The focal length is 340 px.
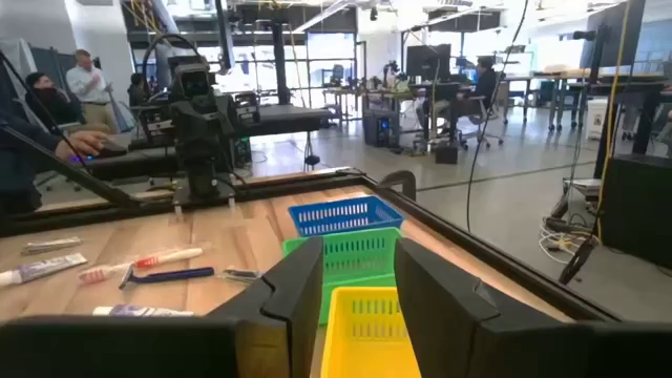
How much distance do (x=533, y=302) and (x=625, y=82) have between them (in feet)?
8.20

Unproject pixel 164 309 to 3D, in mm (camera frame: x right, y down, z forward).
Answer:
(-196, 138, 393)

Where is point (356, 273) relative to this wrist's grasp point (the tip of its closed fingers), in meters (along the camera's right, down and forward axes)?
(0.020, 0.089, 0.335)

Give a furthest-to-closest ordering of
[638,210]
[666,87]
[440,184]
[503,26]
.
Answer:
[503,26]
[440,184]
[666,87]
[638,210]

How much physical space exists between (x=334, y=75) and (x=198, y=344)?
5.05m

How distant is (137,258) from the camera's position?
1.649 feet

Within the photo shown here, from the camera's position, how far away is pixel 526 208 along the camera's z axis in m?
2.79

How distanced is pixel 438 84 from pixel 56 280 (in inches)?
174.24

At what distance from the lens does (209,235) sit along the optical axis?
585 mm

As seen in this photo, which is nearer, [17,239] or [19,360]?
[19,360]

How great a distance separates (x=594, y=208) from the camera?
2574mm

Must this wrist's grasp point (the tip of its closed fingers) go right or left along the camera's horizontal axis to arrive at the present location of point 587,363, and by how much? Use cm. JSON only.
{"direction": "right", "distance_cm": 1.7}

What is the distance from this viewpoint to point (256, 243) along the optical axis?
55.2 centimetres

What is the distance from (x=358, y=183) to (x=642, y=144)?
8.783ft

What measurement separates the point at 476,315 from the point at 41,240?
761mm

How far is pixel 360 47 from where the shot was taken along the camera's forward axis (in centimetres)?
473.5

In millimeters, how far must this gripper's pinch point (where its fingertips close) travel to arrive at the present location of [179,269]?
448

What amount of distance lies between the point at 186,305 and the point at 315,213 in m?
0.23

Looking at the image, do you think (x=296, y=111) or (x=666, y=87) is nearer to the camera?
(x=296, y=111)

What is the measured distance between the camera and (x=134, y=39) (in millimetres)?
4144

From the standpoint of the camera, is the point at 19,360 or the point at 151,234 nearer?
the point at 19,360

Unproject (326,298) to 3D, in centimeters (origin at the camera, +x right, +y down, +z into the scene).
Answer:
(-0.7, 10.8, 34.0)

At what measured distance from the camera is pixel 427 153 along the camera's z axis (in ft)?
15.29

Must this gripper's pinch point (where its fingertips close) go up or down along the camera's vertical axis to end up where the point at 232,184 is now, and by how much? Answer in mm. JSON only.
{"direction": "up", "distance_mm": 33}

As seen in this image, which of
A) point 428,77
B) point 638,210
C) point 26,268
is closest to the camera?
point 26,268

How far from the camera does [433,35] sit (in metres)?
4.70

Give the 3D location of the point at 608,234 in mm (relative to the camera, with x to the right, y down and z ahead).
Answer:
(1686, 270, 2063)
